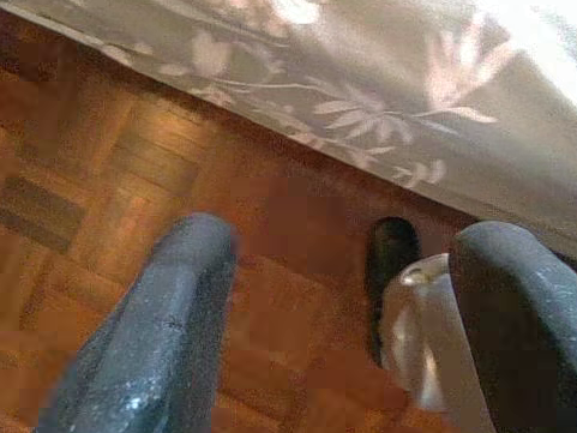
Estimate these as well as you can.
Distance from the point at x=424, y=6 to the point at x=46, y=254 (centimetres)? Approximately 67.7 cm
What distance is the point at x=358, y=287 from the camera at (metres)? Approximately 0.686 m
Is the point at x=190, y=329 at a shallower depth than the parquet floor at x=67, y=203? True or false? True
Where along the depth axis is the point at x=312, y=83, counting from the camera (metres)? Approximately 0.319 m
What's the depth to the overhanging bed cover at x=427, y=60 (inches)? Approximately 10.0 in
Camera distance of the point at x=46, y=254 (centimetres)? Approximately 73.3 cm
